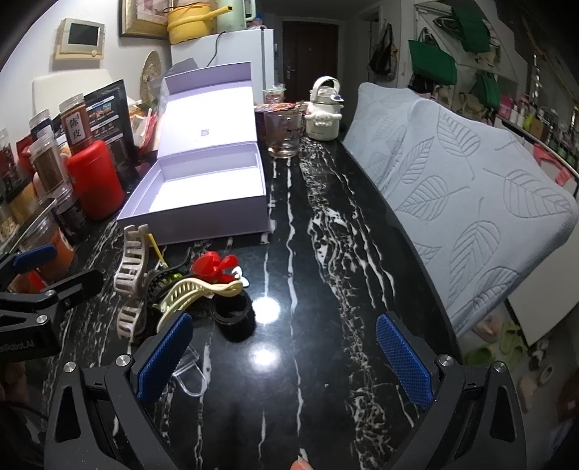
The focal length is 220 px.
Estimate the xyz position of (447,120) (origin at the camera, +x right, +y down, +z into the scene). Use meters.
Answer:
(0.353, -0.275, 0.329)

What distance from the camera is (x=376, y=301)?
0.228 m

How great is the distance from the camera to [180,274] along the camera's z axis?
0.686 ft

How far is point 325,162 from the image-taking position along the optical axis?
484mm

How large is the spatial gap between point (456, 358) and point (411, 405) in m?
0.079

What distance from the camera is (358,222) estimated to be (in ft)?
1.070

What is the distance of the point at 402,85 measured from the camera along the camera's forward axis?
1299 millimetres

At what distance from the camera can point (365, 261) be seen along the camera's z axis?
270 mm

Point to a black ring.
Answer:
[231, 313]

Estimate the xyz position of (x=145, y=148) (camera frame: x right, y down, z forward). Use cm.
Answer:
(-33.3, -23.5, 41.9)

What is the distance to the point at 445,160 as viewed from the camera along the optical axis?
342 mm

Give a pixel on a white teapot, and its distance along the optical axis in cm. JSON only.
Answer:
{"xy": [324, 114], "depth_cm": 51.7}

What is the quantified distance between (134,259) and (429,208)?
1.615ft

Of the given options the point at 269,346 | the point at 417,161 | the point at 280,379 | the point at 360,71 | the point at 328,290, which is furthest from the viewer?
the point at 360,71

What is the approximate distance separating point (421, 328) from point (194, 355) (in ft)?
0.781

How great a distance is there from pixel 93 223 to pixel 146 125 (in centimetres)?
26.9

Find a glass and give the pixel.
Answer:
[284,133]

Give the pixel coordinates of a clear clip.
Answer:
(188,368)

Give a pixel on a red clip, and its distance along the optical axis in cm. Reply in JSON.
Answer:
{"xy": [215, 267], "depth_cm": 21.8}

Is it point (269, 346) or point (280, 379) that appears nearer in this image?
point (280, 379)

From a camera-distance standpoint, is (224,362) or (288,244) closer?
(224,362)

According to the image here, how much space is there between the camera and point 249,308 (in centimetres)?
19.8
